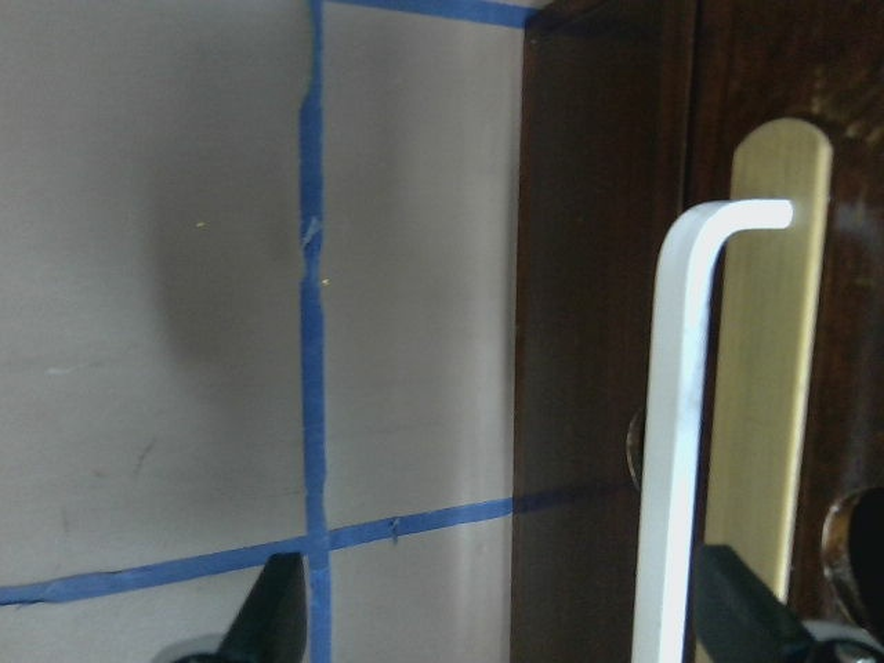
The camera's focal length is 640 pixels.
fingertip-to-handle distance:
9.7 centimeters
